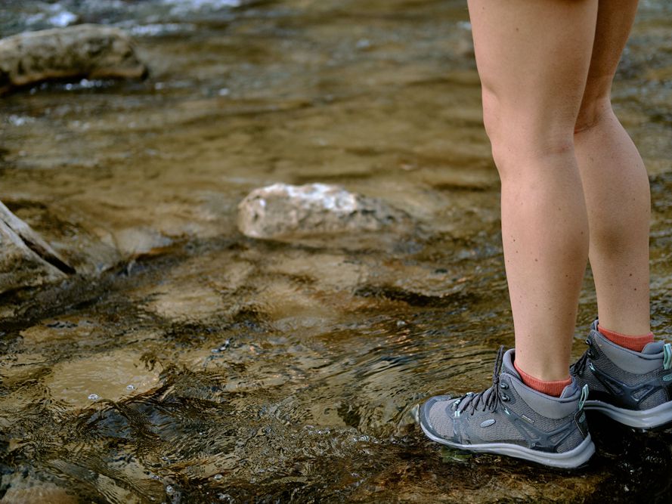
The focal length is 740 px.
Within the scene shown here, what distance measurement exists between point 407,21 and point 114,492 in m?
6.24

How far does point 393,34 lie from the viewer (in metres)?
6.59

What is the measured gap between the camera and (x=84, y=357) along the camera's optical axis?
2.12 m

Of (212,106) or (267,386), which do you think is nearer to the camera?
(267,386)

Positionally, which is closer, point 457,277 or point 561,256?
point 561,256

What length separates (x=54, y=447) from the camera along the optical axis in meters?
1.69

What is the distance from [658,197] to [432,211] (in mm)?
926

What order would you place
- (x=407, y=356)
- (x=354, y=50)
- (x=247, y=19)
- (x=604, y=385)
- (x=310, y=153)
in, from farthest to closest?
(x=247, y=19) → (x=354, y=50) → (x=310, y=153) → (x=407, y=356) → (x=604, y=385)

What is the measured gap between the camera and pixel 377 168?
3649 millimetres

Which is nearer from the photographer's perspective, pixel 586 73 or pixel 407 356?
pixel 586 73

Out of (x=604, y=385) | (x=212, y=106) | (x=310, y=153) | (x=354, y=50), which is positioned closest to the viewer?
(x=604, y=385)

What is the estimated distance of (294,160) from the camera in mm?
3777

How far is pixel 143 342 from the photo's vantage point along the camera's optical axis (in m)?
2.22

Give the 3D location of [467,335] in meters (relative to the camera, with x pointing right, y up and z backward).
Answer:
(0.39, -0.24, -2.18)

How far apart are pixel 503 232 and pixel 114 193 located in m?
2.30

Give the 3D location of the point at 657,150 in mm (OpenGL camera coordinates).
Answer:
(1544, 487, -3577)

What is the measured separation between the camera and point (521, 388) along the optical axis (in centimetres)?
159

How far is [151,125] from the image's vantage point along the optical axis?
440cm

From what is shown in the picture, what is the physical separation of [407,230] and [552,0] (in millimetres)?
1726

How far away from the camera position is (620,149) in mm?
1638

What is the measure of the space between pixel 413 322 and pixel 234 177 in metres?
1.56

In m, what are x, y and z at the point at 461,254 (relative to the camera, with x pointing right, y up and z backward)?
(0.47, -0.01, -2.80)

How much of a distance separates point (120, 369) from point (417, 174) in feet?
6.27
